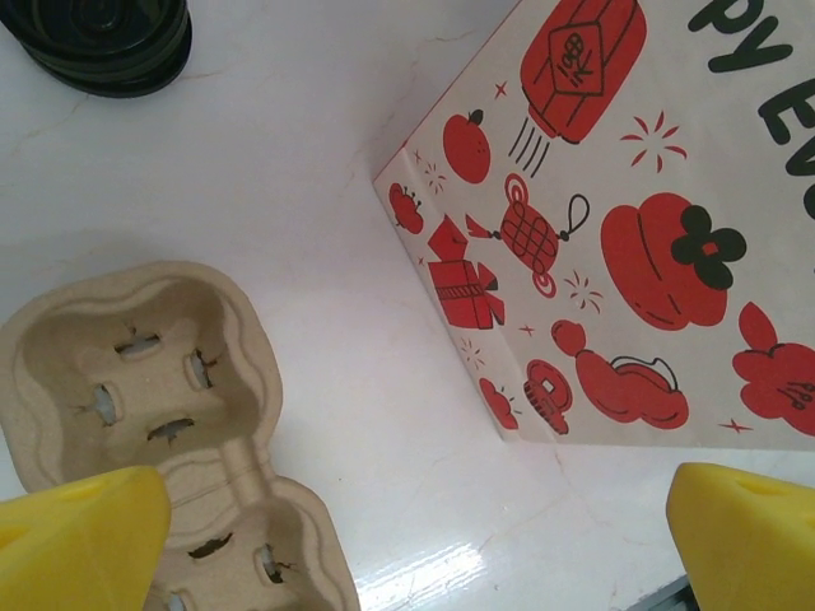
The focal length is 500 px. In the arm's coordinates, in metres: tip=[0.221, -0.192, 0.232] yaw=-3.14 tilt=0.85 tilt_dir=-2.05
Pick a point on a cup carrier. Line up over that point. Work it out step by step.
Cup carrier: at (153, 369)
Where the gripper would land: (257, 466)
Error right in the image: about -0.049 m
Error up in the image: about 0.047 m
Image right, in the arm's axes = (cos(yaw), sin(yaw)) = (cos(-3.14), sin(-3.14)) = (-1.000, -0.002)
Image up, in the arm's axes = (-sin(yaw), cos(yaw)) = (0.002, -1.000)
Move = error right * image right + error up * image up = -0.049 * (-1.000, -0.002) + 0.047 * (0.002, -1.000) = (0.049, -0.047) m
Target = tip + move = (0.221, -0.192) + (0.049, -0.047) = (0.270, -0.239) m
Distance to move = sqrt(0.049^2 + (-0.047)^2) = 0.068 m
Already lined up (within 0.02 m)? 0.068 >= 0.02, so no
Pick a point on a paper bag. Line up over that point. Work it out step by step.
Paper bag: at (611, 229)
Where the gripper would land: (257, 466)
Error right in the image: about 0.114 m
Error up in the image: about 0.093 m
Image right, in the arm's axes = (cos(yaw), sin(yaw)) = (cos(-3.14), sin(-3.14)) = (-1.000, -0.002)
Image up, in the arm's axes = (-sin(yaw), cos(yaw)) = (0.002, -1.000)
Move = error right * image right + error up * image up = 0.114 * (-1.000, -0.002) + 0.093 * (0.002, -1.000) = (-0.114, -0.093) m
Target = tip + move = (0.221, -0.192) + (-0.114, -0.093) = (0.107, -0.285) m
Distance to move = sqrt((-0.114)^2 + (-0.093)^2) = 0.147 m
Already lined up (within 0.02 m)? 0.147 >= 0.02, so no
